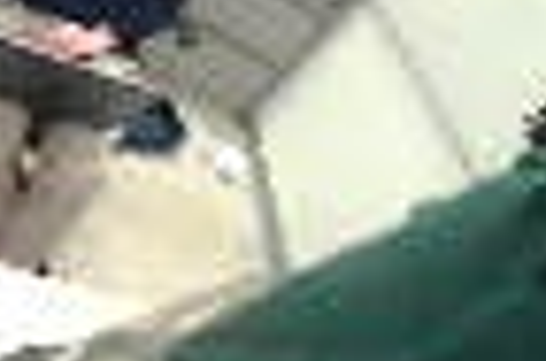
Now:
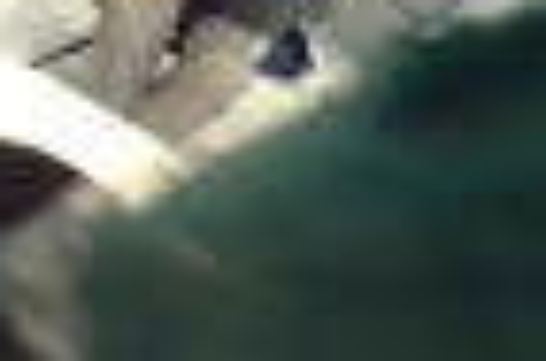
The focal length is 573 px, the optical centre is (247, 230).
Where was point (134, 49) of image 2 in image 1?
out of view
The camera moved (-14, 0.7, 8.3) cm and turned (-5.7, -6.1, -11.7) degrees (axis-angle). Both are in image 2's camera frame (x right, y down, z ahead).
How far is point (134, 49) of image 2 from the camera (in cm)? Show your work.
In image 1: out of view, so can't triangulate
Estimated depth ≈ 93.0 cm
